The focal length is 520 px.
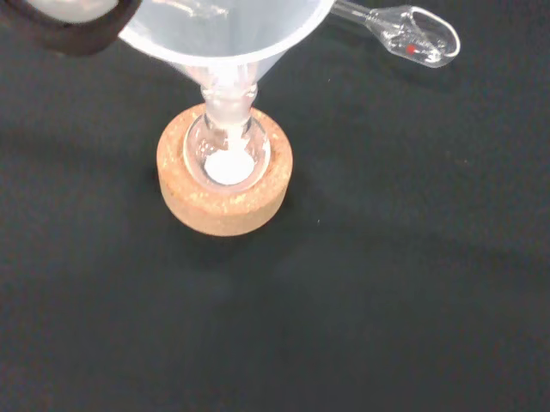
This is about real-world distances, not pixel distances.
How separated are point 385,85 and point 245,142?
0.487ft

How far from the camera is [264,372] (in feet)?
0.922

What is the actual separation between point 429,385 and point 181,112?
0.227 metres

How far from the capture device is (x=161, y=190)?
319 mm

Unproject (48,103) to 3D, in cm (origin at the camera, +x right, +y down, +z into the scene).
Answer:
(-14.6, -6.6, 33.8)

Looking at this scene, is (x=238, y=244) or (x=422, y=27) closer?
(x=238, y=244)

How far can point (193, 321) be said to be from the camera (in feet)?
0.944

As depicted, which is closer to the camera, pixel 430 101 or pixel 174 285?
pixel 174 285

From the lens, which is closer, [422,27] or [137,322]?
[137,322]

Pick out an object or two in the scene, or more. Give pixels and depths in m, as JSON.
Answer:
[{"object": "round-bottom flask", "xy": [228, 157], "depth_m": 0.291}]

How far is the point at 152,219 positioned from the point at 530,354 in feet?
0.769

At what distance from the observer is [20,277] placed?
0.936ft

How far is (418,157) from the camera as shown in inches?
14.21

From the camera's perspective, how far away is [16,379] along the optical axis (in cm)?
26.2

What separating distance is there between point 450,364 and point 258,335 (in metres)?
0.110

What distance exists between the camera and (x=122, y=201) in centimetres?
31.4

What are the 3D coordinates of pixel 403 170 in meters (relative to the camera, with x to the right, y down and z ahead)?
(0.085, -0.025, 0.354)

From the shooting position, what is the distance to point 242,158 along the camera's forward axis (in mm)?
295
